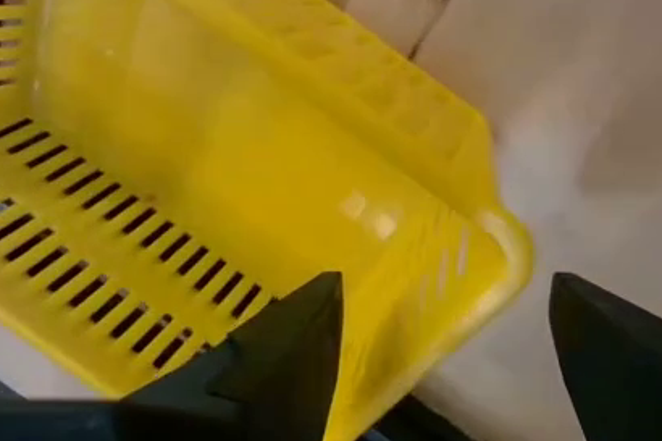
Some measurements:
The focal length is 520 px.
the yellow basket seen at (x=194, y=189) horizontal side vs hand	Left
lens-to-yellow basket seen at (x=194, y=189) distance	0.17 metres
